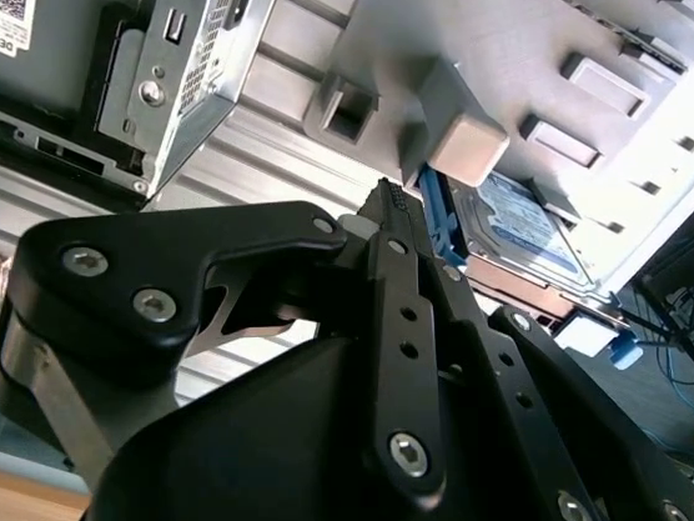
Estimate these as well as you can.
Looking at this photo, what's the depth of the point at <663, 465>?
Answer: 8.5 cm.
Let me know the depth of the point at <427, 185>.
Answer: 31.1 cm.
distance from camera to the point at <542, 196>?
Answer: 34.3 cm.
The point at <408, 100> and the point at <663, 465>: distance?
Answer: 29.4 cm.
Along the optical axis, what's the offset from the point at <44, 346> to the point at <217, 103>?
Answer: 25.2 cm.
